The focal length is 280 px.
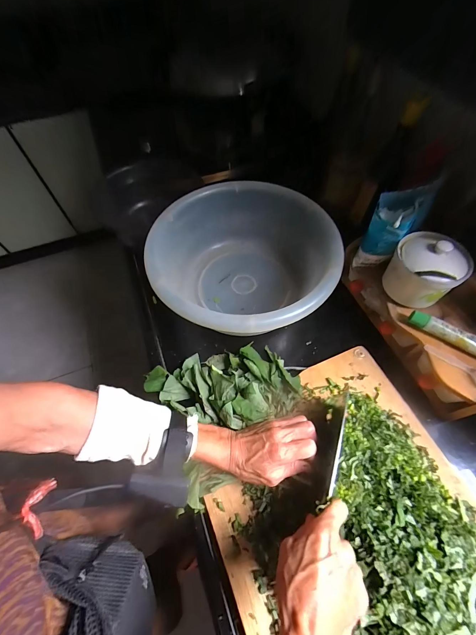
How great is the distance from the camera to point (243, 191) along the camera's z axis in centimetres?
54.8

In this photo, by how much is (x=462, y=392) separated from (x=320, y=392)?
18.8 cm

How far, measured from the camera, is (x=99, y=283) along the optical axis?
1.68 meters

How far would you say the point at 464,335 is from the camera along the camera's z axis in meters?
0.40

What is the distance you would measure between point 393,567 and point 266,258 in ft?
1.59

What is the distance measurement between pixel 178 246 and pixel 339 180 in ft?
1.21

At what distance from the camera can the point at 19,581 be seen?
228 mm

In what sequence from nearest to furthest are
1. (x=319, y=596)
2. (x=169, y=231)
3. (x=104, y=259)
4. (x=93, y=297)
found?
(x=319, y=596), (x=169, y=231), (x=104, y=259), (x=93, y=297)

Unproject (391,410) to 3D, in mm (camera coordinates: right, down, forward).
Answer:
(233, 141, 418)

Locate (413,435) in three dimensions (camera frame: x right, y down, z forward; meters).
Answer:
(0.253, 0.170, 0.396)

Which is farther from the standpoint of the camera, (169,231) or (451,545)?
(169,231)

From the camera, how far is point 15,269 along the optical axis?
1.63m

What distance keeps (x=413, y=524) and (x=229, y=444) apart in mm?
228

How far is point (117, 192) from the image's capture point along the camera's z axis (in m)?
1.23

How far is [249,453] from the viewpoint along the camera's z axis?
34.2 cm

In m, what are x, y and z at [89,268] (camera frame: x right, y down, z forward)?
(-0.857, -0.282, 1.612)

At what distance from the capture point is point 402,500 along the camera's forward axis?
33.2 centimetres

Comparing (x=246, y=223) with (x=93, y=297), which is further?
(x=93, y=297)

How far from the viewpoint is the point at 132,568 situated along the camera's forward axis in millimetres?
306

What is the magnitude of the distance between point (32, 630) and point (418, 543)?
14.30 inches

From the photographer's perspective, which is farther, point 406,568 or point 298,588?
point 406,568

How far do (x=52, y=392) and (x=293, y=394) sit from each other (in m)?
0.31

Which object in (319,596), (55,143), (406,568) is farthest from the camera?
(55,143)
